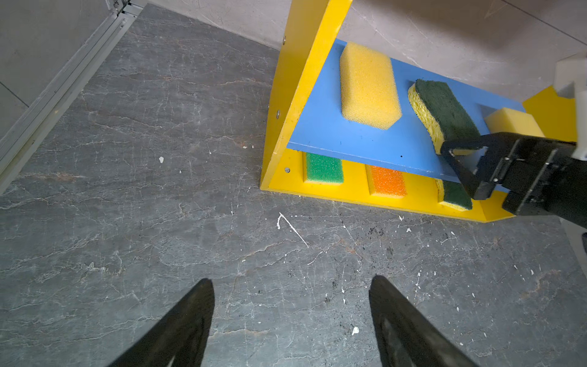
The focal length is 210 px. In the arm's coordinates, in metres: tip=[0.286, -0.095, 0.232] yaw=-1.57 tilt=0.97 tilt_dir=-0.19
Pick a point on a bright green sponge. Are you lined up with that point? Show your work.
Bright green sponge: at (324, 168)
Spot straight below the gripper: (248, 291)
Offset right in the picture: about 0.111 m
Offset up in the picture: about 0.177 m
Picture right, in the arm's axes = (cos(yaw), sin(yaw)) = (cos(-1.57), sin(-1.57)) = (0.001, -1.000)
Picture up, in the arm's axes = (-sin(yaw), cos(yaw)) = (1.000, 0.001)
Move = offset right * picture right + offset up * picture up = 0.111 * (0.001, -1.000) + 0.177 * (1.000, 0.001) = (0.177, -0.111) m
Goal = tip + move = (0.286, -0.095) + (0.177, -0.111) = (0.463, -0.206) m
Length of the move = sqrt(0.177^2 + (-0.111)^2) = 0.209 m
Lined up (within 0.02 m)? 0.209 >= 0.02, so no
